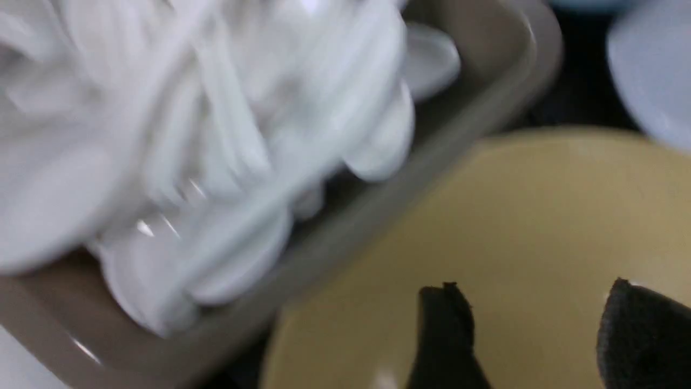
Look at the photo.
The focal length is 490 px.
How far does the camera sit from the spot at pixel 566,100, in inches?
10.6 in.

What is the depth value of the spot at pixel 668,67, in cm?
27.0 cm.

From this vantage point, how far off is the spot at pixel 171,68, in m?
0.198 m.

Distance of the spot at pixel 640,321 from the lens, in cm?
9.9 cm.

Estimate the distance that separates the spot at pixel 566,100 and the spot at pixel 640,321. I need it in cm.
19.8 cm.

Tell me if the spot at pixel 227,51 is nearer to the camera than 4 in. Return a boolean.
False

